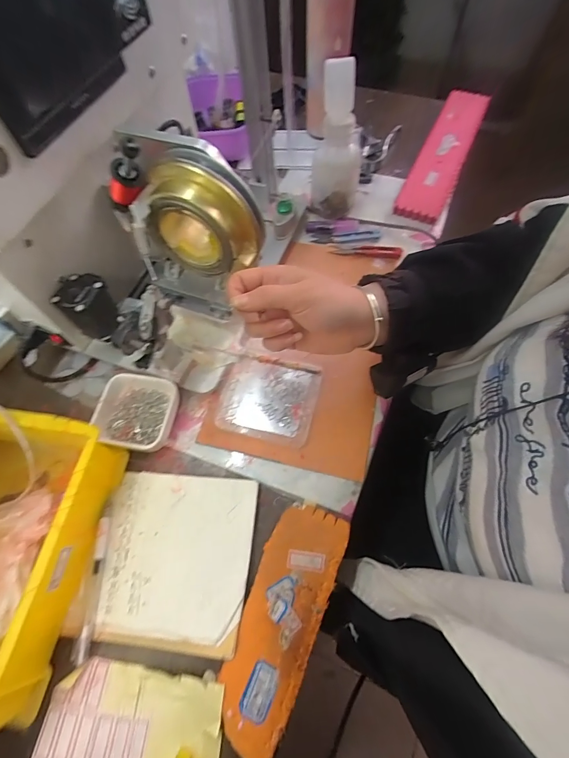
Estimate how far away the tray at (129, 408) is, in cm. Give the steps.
Opposite edges: (93, 412), (176, 412)
Actual span parallel to the image plane ~ 9.4 cm
Apparent span = 176 - 93 = 83 px
Focal length ~ 360 px
Distance = focal length * actual span / apparent span = 360 * 9.4 / 83 = 40.8 cm
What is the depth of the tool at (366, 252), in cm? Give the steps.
Opposite edges: (332, 248), (402, 253)
Actual span parallel to the image plane ~ 10.1 cm
Apparent span = sqrt((402 - 332)**2 + (253 - 248)**2) = 70 px
Distance = focal length * actual span / apparent span = 360 * 10.1 / 70 = 51.9 cm
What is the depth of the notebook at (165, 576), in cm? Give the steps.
Opposite edges: (192, 475), (168, 651)
Actual span parallel to the image plane ~ 17.2 cm
Apparent span = sqrt((192 - 168)**2 + (651 - 475)**2) = 178 px
Distance = focal length * actual span / apparent span = 360 * 17.2 / 178 = 34.8 cm
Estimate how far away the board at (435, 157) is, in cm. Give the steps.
Opposite edges: (477, 93), (412, 220)
Actual span parallel to the image plane ~ 24.1 cm
Apparent span = sqrt((477 - 412)**2 + (220 - 93)**2) = 143 px
Distance = focal length * actual span / apparent span = 360 * 24.1 / 143 = 60.7 cm
